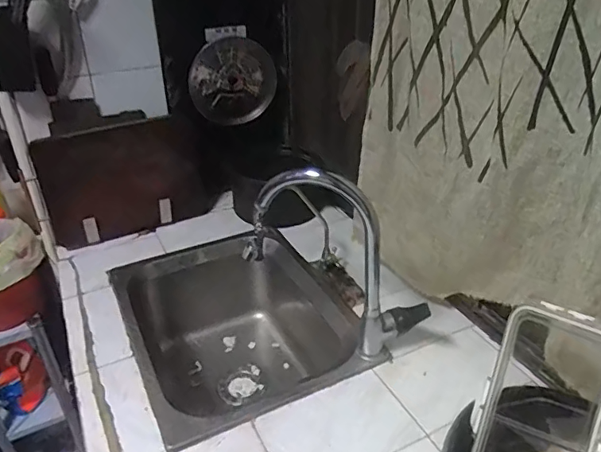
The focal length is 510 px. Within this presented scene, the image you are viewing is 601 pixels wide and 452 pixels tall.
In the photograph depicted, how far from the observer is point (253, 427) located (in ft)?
2.529

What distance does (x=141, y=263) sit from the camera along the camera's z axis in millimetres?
1134

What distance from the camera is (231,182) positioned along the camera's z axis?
128.8 cm

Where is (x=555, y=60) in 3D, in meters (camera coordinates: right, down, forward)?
(0.327, -0.212, 0.659)

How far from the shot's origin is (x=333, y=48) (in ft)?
4.421

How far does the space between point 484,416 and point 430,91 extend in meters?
0.484

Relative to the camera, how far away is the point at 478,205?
80.2 centimetres

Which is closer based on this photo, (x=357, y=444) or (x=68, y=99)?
(x=357, y=444)

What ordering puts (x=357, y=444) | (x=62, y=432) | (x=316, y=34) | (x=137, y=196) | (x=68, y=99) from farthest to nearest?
(x=62, y=432) → (x=316, y=34) → (x=137, y=196) → (x=68, y=99) → (x=357, y=444)

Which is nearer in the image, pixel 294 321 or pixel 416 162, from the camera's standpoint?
pixel 416 162

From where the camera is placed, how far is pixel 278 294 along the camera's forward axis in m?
1.127

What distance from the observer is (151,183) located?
1189 mm

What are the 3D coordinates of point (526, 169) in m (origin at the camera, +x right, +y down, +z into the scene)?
(0.328, -0.081, 0.743)

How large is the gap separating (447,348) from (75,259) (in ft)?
2.600

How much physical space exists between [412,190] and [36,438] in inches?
49.16

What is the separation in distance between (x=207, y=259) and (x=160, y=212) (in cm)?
15.6

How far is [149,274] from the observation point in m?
1.141

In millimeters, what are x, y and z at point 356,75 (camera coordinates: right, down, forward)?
(138, -368, 1258)

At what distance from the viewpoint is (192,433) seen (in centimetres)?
76.2

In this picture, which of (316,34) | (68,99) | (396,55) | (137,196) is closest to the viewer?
(396,55)

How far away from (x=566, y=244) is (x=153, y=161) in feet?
2.842

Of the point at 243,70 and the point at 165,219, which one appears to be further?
the point at 243,70

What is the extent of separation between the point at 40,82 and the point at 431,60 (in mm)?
743
